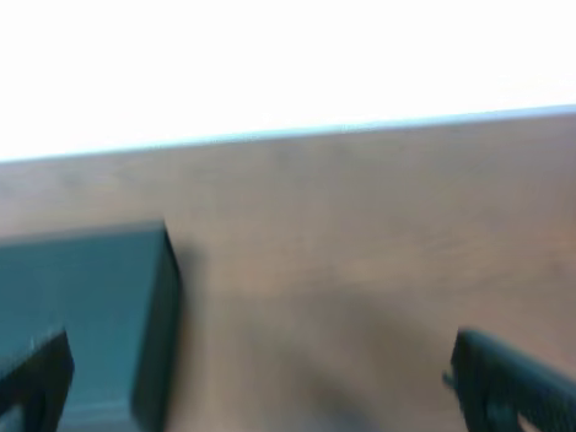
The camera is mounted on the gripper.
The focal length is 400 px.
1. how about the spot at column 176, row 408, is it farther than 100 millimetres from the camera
Yes
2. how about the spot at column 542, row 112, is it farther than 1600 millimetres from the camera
No
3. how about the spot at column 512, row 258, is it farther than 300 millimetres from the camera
Yes
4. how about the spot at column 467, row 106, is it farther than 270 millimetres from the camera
Yes
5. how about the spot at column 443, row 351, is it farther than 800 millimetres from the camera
No
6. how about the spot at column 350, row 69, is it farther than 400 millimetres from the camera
Yes
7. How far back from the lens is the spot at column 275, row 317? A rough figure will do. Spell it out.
Three hundred eighty millimetres
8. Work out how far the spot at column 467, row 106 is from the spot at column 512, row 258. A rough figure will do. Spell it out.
Three hundred thirty-six millimetres
